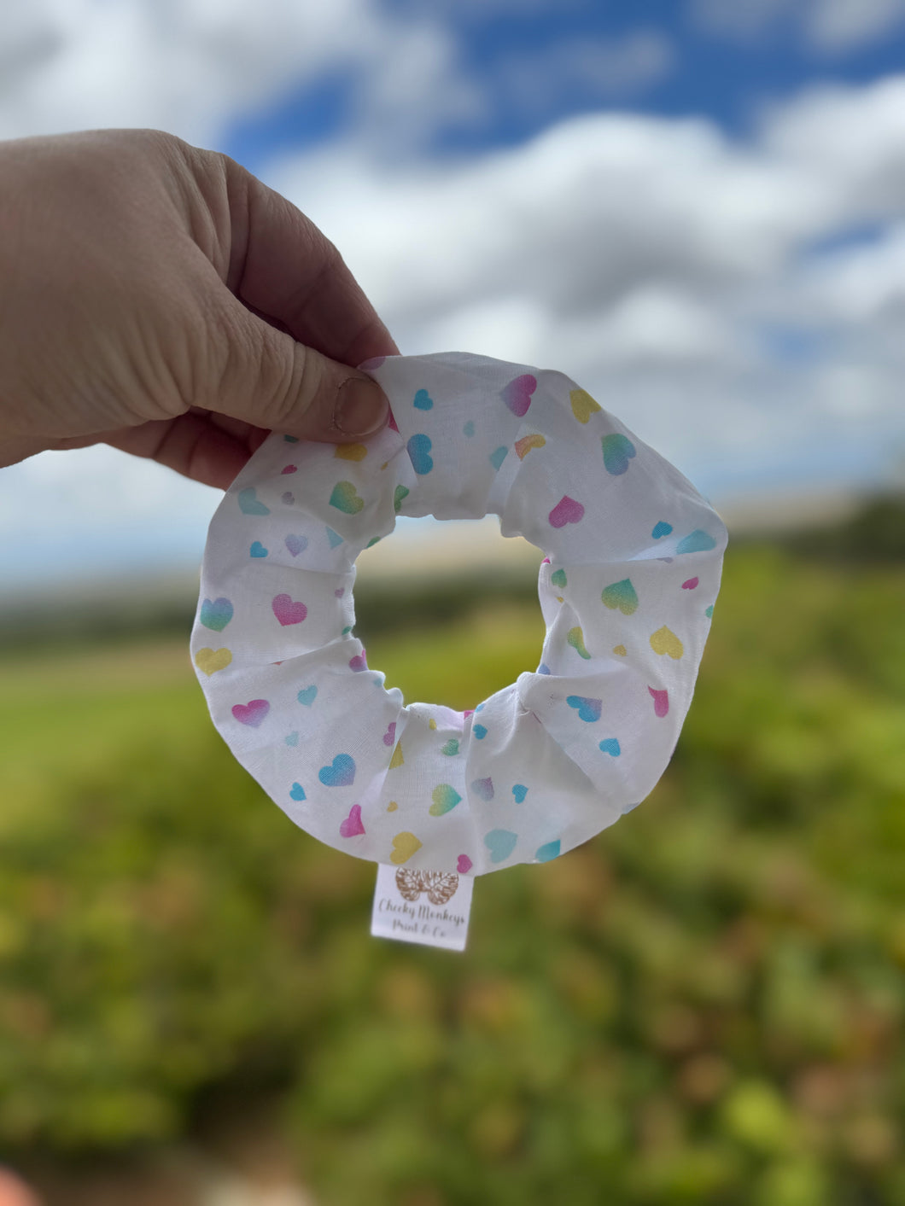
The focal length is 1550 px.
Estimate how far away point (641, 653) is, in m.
0.34
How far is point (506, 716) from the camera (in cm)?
35.4
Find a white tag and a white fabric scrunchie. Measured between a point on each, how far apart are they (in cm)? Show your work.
White tag: pixel (423, 905), depth ≈ 36.3 cm
White fabric scrunchie: pixel (525, 726), depth ≈ 35.0 cm
Offset across the image ≈ 4.9 cm
Depth offset = 36.3 - 35.0 = 1.3 cm
Total distance = √(offset across the image² + depth offset²) = √(4.9² + 1.3²) = 5.1 cm
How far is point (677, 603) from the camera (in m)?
0.34
